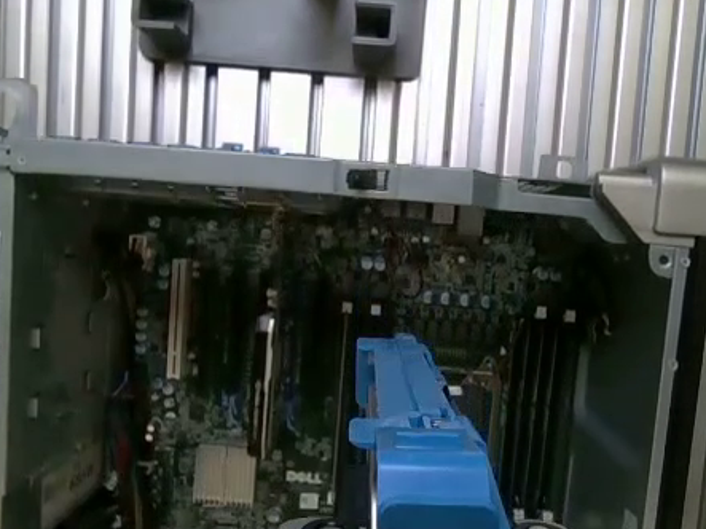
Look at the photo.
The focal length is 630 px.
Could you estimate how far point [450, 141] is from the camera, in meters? 0.470 m.
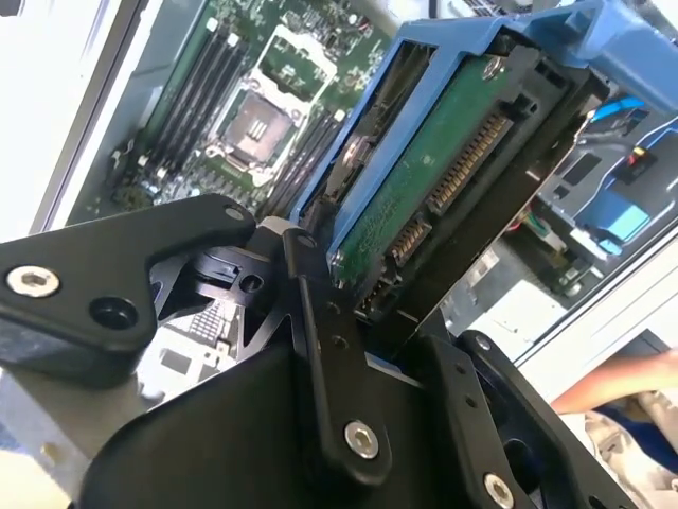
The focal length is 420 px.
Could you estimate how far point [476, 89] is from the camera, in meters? 0.096 m.
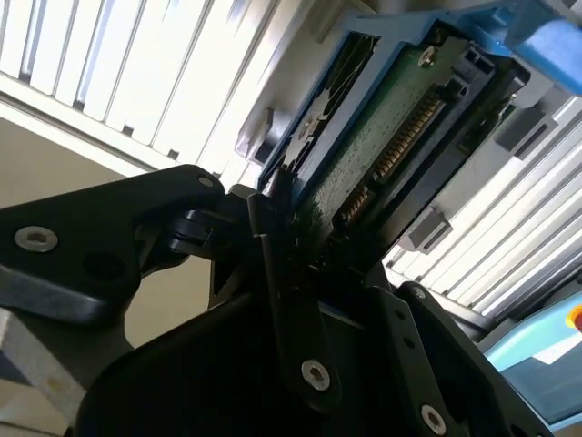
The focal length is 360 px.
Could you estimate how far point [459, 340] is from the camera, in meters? 0.100 m.
